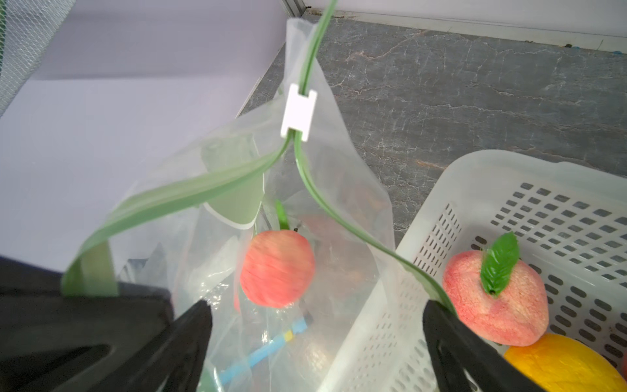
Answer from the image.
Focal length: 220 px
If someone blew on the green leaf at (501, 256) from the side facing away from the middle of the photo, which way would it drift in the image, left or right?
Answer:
Left.
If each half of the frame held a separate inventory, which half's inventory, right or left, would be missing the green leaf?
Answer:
Left.
